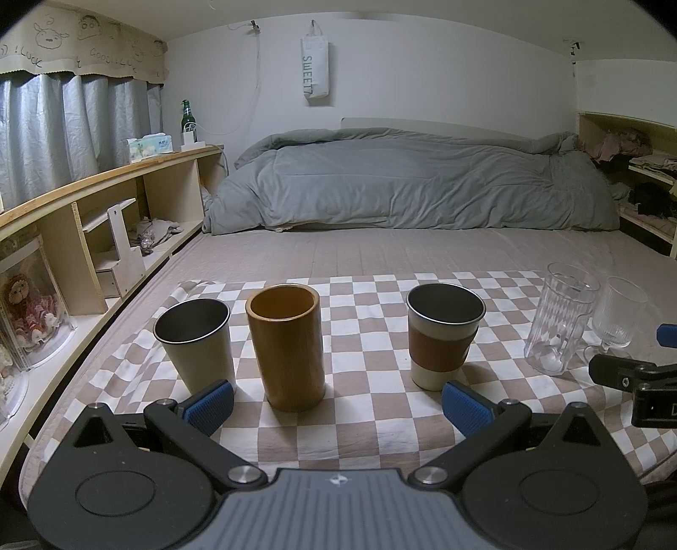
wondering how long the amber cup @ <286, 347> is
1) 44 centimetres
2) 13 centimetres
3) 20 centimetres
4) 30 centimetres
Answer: 2)
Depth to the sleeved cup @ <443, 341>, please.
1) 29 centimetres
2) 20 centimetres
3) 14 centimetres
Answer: 1)
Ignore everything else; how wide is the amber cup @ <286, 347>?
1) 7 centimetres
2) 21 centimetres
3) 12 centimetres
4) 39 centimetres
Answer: 1)
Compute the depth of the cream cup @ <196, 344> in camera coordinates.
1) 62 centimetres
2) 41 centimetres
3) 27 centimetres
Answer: 3)
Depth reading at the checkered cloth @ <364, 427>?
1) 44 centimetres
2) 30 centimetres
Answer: 2)
